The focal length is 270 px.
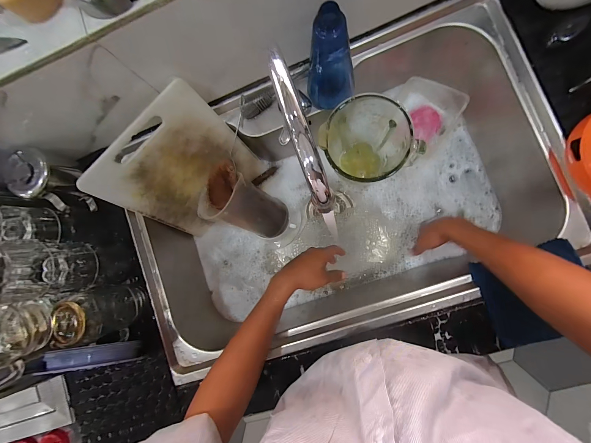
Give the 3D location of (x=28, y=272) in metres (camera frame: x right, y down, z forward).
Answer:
(-0.420, 0.080, 0.422)

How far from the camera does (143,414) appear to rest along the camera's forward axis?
52.2 cm

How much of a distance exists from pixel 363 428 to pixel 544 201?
0.496 meters

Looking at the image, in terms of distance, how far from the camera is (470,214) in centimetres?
59.9

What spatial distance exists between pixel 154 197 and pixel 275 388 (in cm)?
43.3

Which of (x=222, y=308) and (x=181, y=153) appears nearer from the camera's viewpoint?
(x=181, y=153)

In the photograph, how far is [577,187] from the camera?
0.421 m

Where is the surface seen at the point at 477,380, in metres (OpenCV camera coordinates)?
(0.210, 0.184, 0.311)

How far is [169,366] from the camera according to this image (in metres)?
0.505

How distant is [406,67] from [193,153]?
0.472 meters

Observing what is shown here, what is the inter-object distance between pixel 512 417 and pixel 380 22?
1.912ft

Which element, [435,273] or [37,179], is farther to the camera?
[435,273]

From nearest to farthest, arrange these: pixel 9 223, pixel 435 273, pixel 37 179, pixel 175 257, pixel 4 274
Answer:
pixel 4 274 → pixel 9 223 → pixel 37 179 → pixel 435 273 → pixel 175 257

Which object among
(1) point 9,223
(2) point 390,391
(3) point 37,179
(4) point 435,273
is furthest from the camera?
(4) point 435,273

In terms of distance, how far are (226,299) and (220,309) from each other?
30 mm

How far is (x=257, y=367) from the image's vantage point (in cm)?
42.3

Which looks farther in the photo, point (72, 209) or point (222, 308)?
point (222, 308)

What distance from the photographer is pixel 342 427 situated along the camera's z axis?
273mm

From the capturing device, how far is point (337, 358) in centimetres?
36.4

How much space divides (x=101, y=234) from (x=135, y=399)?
0.332 m

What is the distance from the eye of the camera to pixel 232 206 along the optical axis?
0.535 meters

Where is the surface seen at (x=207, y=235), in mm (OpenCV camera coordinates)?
(-229, 36, 696)

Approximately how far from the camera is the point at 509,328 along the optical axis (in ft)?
1.383
